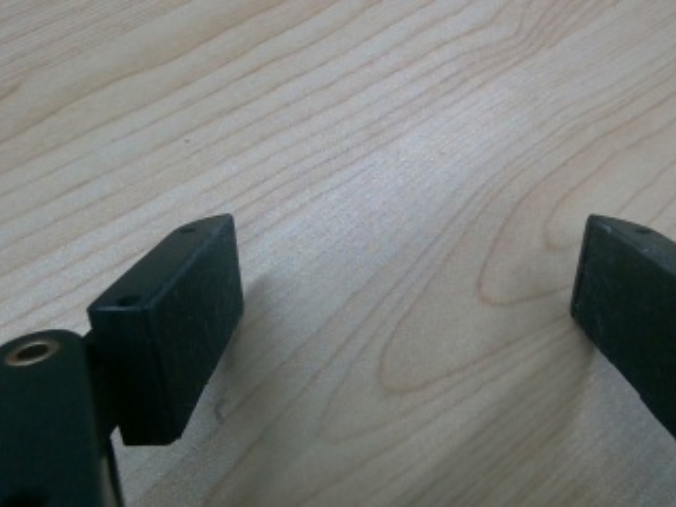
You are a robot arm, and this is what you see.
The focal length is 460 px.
<question>Compared to the surface at (157,457), how much farther from the lens is the surface at (505,87)? (in centimeters) Leave out the unit.</question>
<answer>3.6</answer>
<question>Compared to the surface at (385,484), how much farther from the lens is the surface at (273,271)? (in centimeters) Leave out the unit.</question>
<answer>2.1</answer>
<question>I'm checking: the surface at (480,486) further than 12 centimetres from the camera? Write 1 for yes and 0 for no.</question>
<answer>0</answer>
<question>Depth estimate for the surface at (425,486), please. (in centimeters) Leave out the unit.</question>
<answer>8.6</answer>
<question>What is the depth value of the surface at (292,322)? (in centimeters) Leave out the unit.</question>
<answer>10.2</answer>
